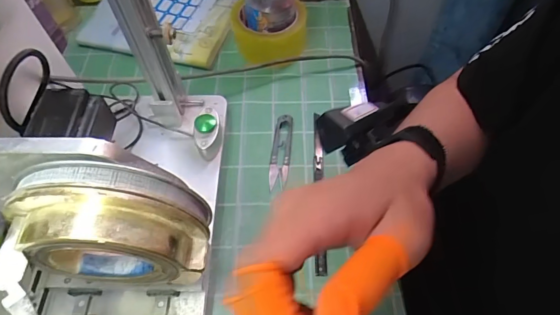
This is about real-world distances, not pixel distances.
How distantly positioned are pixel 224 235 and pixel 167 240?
7.01 inches

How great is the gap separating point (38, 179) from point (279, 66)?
34.8cm

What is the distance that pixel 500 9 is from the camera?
0.536 meters

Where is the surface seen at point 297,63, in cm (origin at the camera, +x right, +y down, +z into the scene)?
(2.3, -12.4, 49.8)

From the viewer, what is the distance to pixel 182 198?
223 mm

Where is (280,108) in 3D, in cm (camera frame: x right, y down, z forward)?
(0.0, -6.2, 47.5)

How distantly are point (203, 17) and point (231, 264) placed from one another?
35.7 centimetres

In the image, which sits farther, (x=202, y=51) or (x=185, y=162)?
(x=202, y=51)

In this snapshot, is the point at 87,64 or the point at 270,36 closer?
the point at 270,36

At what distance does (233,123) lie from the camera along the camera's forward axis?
0.467m

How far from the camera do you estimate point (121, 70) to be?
1.713 ft

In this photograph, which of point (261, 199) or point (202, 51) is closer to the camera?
point (261, 199)

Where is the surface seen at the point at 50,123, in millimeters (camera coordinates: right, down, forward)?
(-200, -30, 326)

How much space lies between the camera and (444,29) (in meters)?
0.660

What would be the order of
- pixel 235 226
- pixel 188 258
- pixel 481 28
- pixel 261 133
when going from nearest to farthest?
pixel 188 258
pixel 235 226
pixel 261 133
pixel 481 28

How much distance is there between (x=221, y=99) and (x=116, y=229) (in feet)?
0.938

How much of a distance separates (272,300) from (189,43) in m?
0.432

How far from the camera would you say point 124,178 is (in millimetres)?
205

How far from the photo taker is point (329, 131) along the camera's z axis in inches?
11.56

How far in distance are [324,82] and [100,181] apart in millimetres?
351

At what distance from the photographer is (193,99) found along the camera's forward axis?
45.7 centimetres

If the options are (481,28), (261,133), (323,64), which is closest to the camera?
(261,133)

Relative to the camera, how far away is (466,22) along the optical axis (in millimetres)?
602
